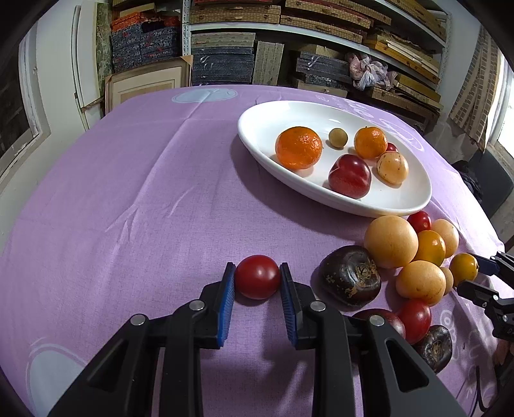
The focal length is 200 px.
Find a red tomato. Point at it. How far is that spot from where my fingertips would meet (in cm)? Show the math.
Where the fingertips would meet: at (257, 269), depth ≈ 13.1 cm
Red tomato: at (258, 276), depth ≈ 10.8 cm
Ahead = object depth - fingertip depth = 10.8 - 13.1 = -2.3 cm
Right of the fingertips ≈ 0.0 cm
Down from the fingertips ≈ -0.2 cm
Total distance = √(ahead² + right² + down²) = √((-2.3)² + 0.0² + (-0.2)²) = 2.3 cm
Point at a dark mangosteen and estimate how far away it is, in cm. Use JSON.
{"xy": [352, 279], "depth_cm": 10.9}
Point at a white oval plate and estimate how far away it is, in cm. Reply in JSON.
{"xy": [398, 199], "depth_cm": 18.4}
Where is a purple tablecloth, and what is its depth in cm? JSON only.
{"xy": [128, 192], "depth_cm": 17.3}
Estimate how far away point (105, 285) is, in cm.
11.1
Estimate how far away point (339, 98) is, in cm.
51.4
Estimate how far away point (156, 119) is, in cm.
30.2
